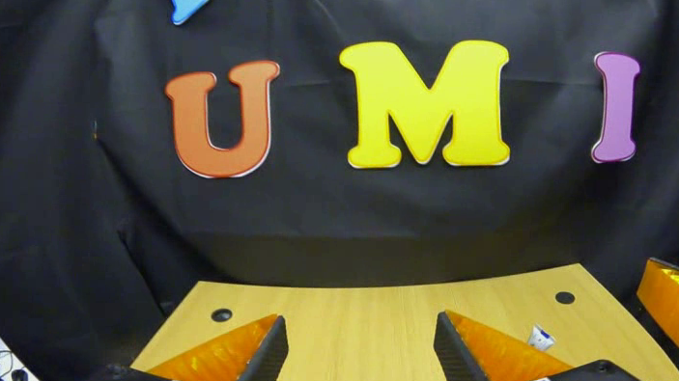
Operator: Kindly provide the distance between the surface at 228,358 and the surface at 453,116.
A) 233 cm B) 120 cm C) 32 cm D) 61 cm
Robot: C
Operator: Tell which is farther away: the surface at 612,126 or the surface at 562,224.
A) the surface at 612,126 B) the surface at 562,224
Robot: B
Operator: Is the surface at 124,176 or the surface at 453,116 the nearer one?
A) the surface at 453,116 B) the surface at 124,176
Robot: A
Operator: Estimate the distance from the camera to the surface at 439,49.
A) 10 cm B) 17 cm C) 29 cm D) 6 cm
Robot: C
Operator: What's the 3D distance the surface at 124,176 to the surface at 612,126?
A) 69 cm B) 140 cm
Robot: A
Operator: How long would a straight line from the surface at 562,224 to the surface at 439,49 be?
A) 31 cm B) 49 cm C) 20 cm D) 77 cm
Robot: A
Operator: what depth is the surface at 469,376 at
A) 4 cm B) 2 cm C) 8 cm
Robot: C
